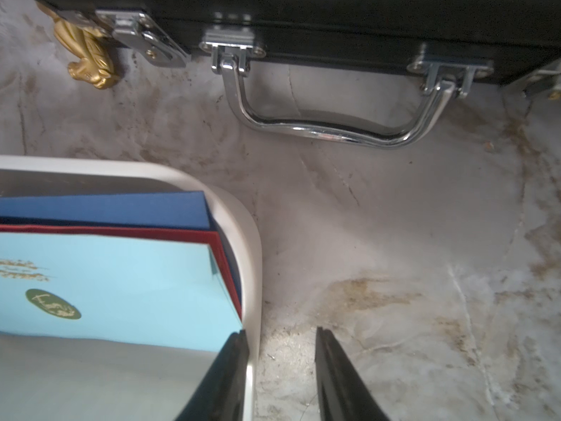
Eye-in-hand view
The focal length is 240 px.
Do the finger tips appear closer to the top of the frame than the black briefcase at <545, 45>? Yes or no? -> No.
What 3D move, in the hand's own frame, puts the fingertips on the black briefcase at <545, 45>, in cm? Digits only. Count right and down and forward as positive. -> [9.7, -9.8, 4.2]
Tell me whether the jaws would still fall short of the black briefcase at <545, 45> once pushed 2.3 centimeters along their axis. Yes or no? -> Yes.
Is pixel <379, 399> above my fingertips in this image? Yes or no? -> No.
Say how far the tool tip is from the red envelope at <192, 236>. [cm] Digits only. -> 5.3
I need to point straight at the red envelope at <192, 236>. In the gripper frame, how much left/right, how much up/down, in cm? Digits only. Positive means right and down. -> [-3.4, -3.8]
